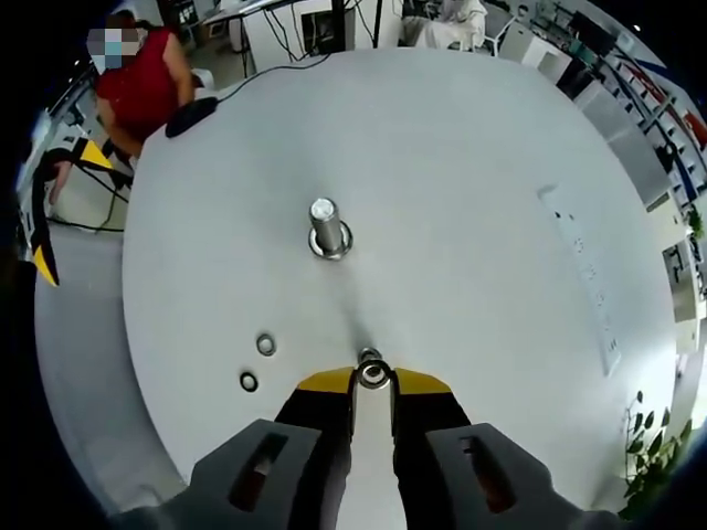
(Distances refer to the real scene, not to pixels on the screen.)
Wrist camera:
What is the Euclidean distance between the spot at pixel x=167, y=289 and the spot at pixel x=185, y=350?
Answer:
roughly 7.3 cm
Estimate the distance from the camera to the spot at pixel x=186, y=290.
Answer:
Depth: 19.6 cm.
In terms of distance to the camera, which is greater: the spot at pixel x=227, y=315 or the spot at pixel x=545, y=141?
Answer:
The spot at pixel x=545, y=141, it's more distant.
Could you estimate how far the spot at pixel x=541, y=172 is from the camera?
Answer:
Roughly 25.1 cm.
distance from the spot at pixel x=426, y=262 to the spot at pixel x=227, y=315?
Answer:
It's about 19.3 cm.
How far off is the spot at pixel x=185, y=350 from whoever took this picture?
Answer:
It's roughly 17.9 cm from the lens.
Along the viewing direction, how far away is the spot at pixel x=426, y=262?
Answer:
I'd say 20.8 cm.
